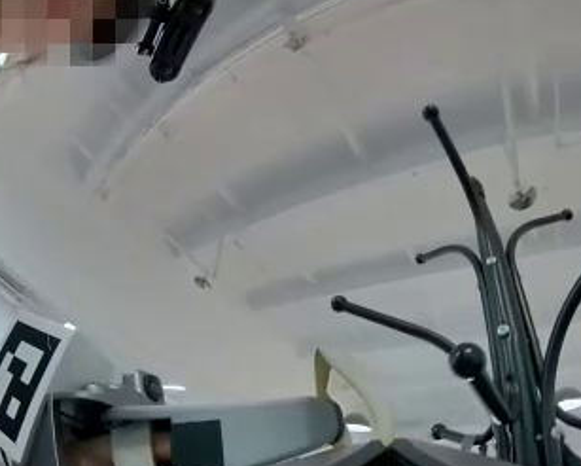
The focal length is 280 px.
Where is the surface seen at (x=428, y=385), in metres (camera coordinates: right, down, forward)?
(2.310, 2.654, 4.122)

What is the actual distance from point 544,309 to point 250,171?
152.14 inches

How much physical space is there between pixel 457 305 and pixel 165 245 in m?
3.866

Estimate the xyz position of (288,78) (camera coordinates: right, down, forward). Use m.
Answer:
(-0.065, -1.172, 2.224)

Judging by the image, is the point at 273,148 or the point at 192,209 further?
the point at 192,209

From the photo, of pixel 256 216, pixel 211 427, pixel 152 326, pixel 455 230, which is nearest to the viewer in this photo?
pixel 211 427

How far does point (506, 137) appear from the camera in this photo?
6.083 ft

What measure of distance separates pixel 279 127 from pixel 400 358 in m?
3.684

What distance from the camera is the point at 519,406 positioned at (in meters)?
0.147

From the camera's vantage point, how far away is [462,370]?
0.120 meters

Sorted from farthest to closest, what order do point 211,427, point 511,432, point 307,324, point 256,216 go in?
point 307,324, point 256,216, point 511,432, point 211,427

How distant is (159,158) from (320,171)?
159.7cm

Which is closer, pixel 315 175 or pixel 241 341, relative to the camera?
pixel 315 175

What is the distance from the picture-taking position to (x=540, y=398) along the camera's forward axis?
0.470ft

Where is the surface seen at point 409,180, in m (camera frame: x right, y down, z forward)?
(1.016, -0.497, 2.430)

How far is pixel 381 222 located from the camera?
2.822 m

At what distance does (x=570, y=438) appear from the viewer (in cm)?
264.5

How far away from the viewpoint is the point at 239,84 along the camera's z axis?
2.352 m

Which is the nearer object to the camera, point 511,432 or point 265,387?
point 511,432

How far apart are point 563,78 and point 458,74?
2.545 feet

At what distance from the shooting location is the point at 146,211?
356.3cm

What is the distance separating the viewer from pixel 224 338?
4352 millimetres

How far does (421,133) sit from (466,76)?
1.833ft
